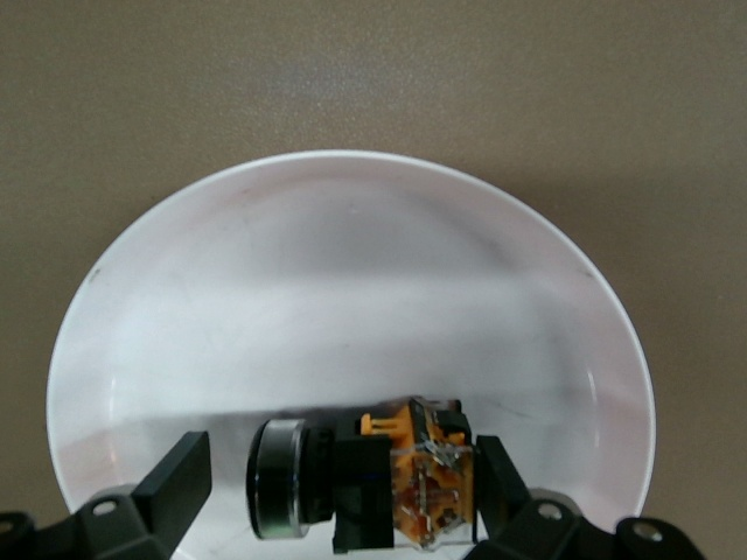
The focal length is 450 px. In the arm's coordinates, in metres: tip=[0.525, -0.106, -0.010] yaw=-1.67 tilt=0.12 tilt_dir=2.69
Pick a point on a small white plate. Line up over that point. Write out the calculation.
Small white plate: pixel (312, 279)
Going straight down, the gripper lands at: (346, 446)
Offset right in the picture ≈ -0.008 m
Offset up in the picture ≈ 0.063 m
Picture right, in the arm's axes = (cos(yaw), sin(yaw)) = (cos(-1.67), sin(-1.67)) = (-0.099, -0.995)
Picture up, in the arm's axes = (-sin(yaw), cos(yaw)) = (0.995, -0.099)
Move = offset right × picture right + offset up × picture up = -0.008 × (-0.099, -0.995) + 0.063 × (0.995, -0.099) = (0.063, 0.002) m
New position = tip + move = (0.525, -0.106) + (0.063, 0.002) = (0.588, -0.104) m
Length of the move = √(0.063² + 0.002²) = 0.063 m
Lined up before moving (within 0.02 m)? 0.063 ≥ 0.02, so no
